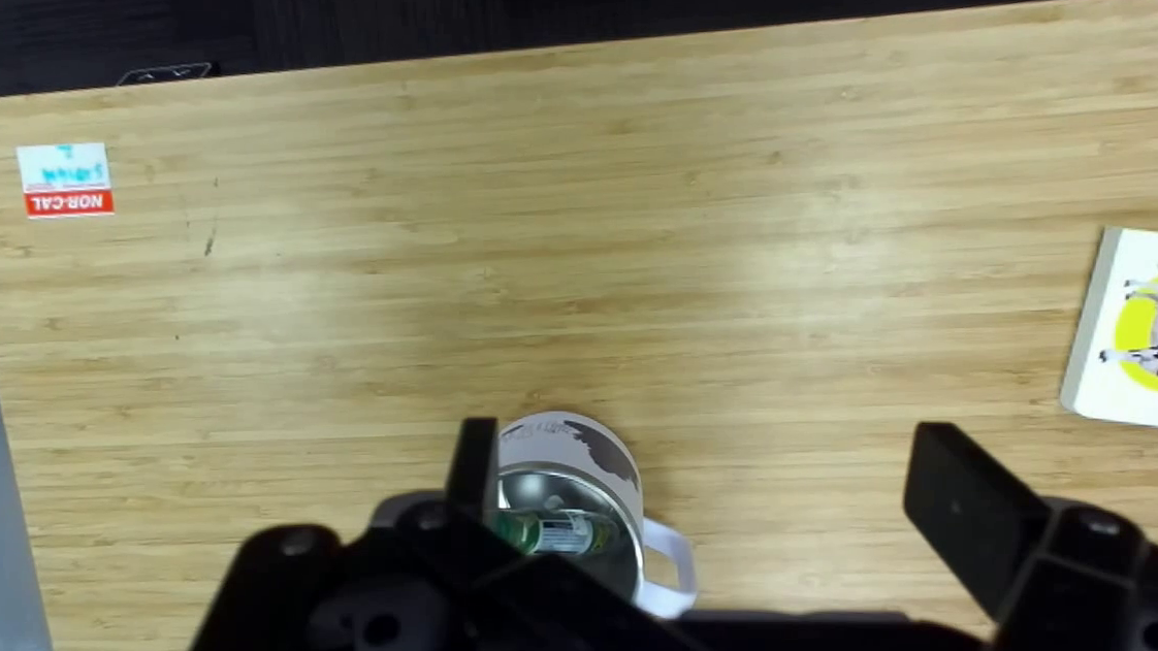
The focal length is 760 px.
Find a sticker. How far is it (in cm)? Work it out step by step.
Location: (64, 170)
Endpoints: (21, 183), (108, 177)
Span in pixels = √((108 - 21)² + (183 - 177)²) = 87 px
True span ≈ 4.8 cm
Depth = focal length × true span / span in pixels = 760 × 4.8 / 87 = 41.9 cm
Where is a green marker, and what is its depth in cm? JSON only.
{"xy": [546, 531], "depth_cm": 32.2}
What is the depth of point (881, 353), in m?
0.37
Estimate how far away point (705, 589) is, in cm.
40.5
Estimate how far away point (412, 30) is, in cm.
112.4
